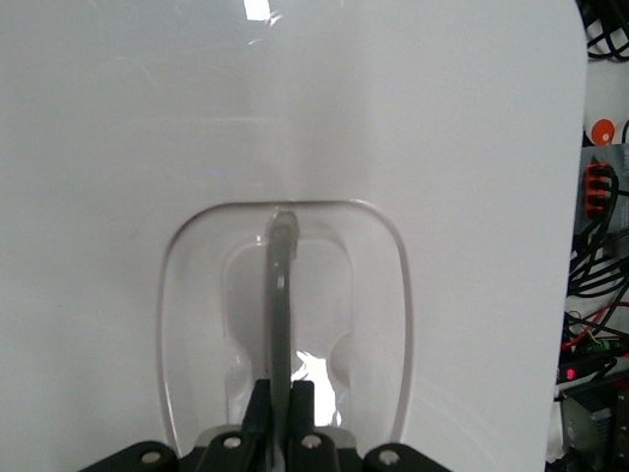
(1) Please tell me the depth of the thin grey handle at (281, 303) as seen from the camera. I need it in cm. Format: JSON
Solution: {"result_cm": 16.1}
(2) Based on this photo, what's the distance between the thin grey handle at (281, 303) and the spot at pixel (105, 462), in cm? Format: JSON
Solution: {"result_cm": 7.2}
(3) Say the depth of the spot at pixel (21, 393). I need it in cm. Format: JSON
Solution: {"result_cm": 16.8}
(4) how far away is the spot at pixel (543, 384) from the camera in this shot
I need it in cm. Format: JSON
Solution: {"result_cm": 19.5}
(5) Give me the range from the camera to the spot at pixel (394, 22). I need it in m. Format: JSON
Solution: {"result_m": 0.159}
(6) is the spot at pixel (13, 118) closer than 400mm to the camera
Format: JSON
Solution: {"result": true}
